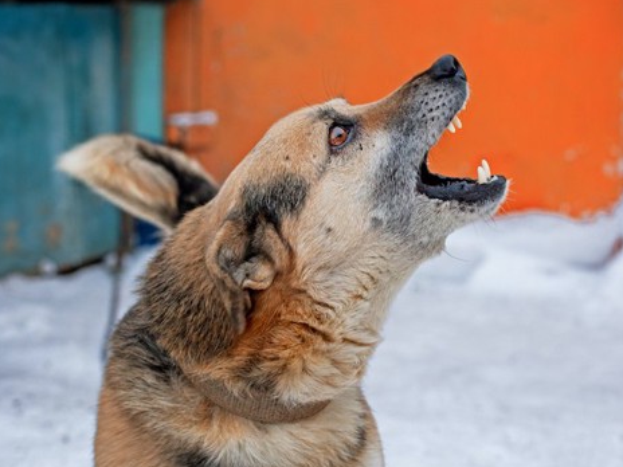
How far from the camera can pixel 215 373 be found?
271 centimetres

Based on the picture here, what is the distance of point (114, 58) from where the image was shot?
304 inches

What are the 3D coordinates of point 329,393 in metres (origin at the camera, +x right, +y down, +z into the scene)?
(0.05, 0.40, 2.80)

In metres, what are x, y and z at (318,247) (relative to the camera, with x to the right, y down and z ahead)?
(0.02, 0.03, 2.78)

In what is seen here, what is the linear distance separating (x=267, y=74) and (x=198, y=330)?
16.2ft

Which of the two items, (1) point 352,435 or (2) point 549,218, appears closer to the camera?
(1) point 352,435

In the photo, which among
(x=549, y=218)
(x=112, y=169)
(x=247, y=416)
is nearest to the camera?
(x=247, y=416)

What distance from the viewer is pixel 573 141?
272 inches

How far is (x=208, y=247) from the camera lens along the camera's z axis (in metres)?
2.68

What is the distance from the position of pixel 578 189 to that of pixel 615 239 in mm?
385

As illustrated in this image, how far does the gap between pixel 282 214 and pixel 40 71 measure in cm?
477

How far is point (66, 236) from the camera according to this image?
7.43 metres

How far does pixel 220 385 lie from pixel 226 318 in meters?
0.16

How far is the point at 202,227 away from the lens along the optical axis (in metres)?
2.92

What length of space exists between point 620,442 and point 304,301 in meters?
2.37

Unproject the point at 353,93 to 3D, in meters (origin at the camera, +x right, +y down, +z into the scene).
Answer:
(0.27, -0.91, 7.22)

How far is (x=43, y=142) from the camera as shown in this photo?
23.6 feet

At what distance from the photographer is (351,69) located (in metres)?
7.24

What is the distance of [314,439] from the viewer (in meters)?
2.84

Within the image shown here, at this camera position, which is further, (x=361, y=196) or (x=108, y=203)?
(x=108, y=203)

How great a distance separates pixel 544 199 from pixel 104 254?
3.04m

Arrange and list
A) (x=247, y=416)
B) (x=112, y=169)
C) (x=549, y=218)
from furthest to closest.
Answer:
(x=549, y=218) > (x=112, y=169) > (x=247, y=416)

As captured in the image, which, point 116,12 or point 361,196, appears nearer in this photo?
point 361,196
